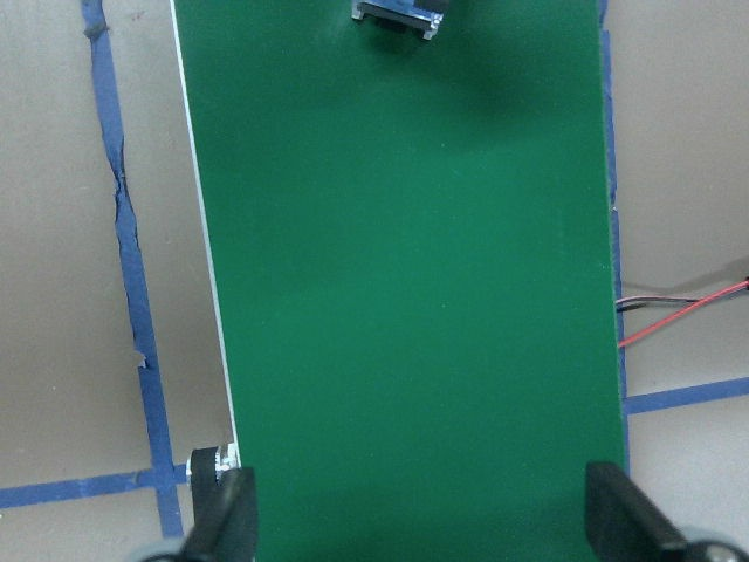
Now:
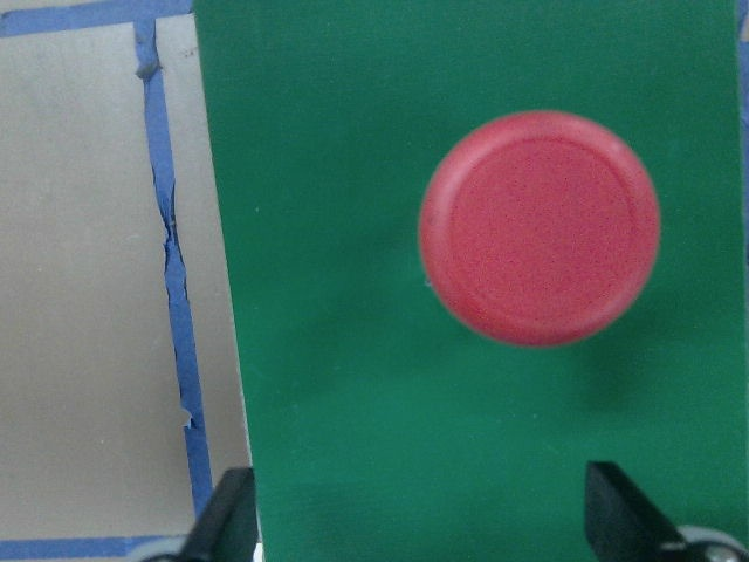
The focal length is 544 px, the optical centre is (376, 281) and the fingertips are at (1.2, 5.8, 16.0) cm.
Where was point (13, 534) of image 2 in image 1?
out of view
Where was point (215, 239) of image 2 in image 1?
[167, 190]
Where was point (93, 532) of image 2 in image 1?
[46, 477]
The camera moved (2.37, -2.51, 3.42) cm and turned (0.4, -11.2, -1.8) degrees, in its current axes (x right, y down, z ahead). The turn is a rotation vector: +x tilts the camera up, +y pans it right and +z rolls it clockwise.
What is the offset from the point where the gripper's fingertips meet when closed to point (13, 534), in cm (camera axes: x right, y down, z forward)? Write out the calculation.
Same point in image 1: out of view, so can't triangulate
Depth ≈ 25.9 cm
Right of the camera ≈ -17.5 cm
Down from the camera ≈ 12.2 cm
From the fingertips = (right, down, depth) - fingertips = (-17.5, 12.2, 25.9) - (1.2, 5.8, 16.0) = (-18.7, 6.4, 9.9) cm
Between the fingers? no
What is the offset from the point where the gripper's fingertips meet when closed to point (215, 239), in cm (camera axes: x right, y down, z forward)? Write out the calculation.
Same point in image 1: (167, 190)
Lens distortion: small
With the camera's turn undone = (167, 190) rotated by (-0.4, 11.2, 1.8) degrees = (285, 194)
Shift in x = 285 - 215 = 70 px
Pixels from centre = 285 - 376 = -91 px
Depth = (focal length * move right - pixels from centre * move ahead) / shift = (544 * 2.37 - (-91) * 3.42) / 70 = (1289.28 - (-311.22)) / 70 = 1600.5 / 70 = 22.9 cm
Right of the camera = (x - centre x) * depth / focal length = (215 - 376) * 22.9 / 544 = -6.8 cm
Down from the camera = (y - centre y) * depth / focal length = (239 - 281) * 22.9 / 544 = -1.8 cm
From the fingertips = (right, down, depth) - fingertips = (-6.8, -1.8, 22.9) - (1.2, 5.8, 16.0) = (-8.0, -7.6, 6.9) cm
Between the fingers? no
